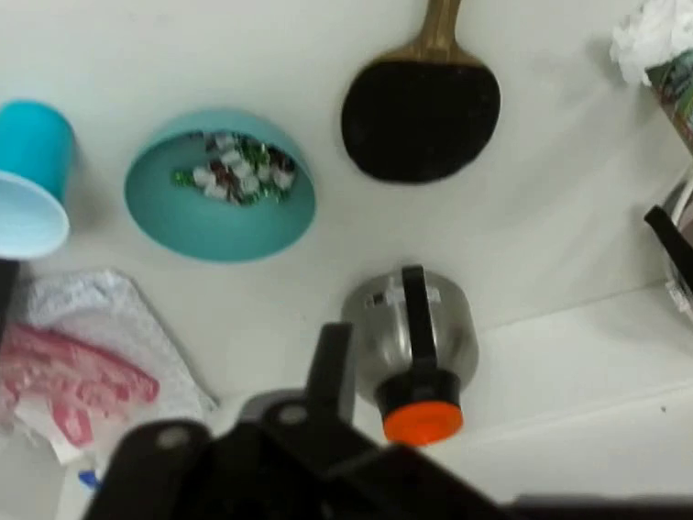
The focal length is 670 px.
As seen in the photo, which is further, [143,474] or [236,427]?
[236,427]

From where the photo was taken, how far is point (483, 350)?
904 mm

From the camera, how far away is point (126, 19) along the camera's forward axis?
526 millimetres

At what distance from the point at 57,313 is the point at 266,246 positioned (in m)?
0.264

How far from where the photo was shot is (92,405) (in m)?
0.794

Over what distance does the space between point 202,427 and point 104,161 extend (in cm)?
56.1

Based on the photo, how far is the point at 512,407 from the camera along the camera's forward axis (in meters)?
0.851

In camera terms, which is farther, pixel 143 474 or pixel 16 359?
pixel 16 359

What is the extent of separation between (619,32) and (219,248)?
417mm

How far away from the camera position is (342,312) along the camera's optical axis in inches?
32.56

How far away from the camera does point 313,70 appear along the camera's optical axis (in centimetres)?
56.7

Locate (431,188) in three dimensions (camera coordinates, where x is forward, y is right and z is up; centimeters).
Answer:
(67.8, 8.6, 7.3)

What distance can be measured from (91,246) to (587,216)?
527 mm

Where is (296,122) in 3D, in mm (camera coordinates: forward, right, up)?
(607, -43, 122)

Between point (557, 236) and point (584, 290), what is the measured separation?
0.405ft

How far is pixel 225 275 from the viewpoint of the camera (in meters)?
0.761

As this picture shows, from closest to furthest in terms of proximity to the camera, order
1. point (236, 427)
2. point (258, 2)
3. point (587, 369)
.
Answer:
1. point (236, 427)
2. point (258, 2)
3. point (587, 369)

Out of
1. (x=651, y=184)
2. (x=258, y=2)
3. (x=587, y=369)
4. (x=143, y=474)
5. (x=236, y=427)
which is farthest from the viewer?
(x=587, y=369)

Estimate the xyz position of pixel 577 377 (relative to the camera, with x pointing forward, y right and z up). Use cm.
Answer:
(84.3, 29.8, -15.2)

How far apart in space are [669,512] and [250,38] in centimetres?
51.4

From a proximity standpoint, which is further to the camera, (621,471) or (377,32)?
(621,471)

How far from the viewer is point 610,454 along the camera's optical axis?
795 mm

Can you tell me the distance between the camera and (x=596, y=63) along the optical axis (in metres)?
0.578
